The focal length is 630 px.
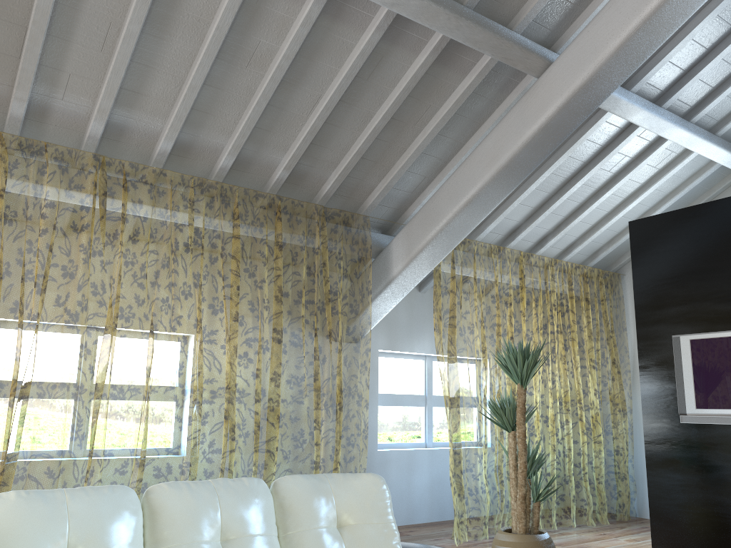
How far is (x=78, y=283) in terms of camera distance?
9.14 metres

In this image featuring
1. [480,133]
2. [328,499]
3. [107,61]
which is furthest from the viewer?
[480,133]

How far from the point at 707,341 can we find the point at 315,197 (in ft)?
10.0

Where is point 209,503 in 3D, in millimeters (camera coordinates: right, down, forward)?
(-526, 774, 2136)

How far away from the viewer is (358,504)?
8.00 ft

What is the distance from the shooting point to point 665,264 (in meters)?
4.92

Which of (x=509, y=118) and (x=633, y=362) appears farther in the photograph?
(x=633, y=362)

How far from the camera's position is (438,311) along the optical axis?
15859 mm

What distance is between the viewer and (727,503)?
4329 millimetres

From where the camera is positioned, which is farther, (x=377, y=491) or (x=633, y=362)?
(x=633, y=362)

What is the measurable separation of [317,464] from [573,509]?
748cm

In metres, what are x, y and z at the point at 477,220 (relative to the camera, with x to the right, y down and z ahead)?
(0.84, -0.40, 4.74)

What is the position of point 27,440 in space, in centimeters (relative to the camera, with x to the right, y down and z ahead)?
(-455, 224, 853)

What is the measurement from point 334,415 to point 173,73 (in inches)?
270

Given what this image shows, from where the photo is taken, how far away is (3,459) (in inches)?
444

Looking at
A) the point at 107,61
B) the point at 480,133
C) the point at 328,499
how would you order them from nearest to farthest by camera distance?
the point at 328,499, the point at 107,61, the point at 480,133

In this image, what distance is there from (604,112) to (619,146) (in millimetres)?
499

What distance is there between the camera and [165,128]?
403 cm

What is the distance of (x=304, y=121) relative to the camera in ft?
14.1

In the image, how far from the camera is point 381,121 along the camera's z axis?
14.4 ft

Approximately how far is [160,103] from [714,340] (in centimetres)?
408

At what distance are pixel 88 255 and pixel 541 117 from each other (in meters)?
7.32

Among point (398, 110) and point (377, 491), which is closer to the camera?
point (377, 491)
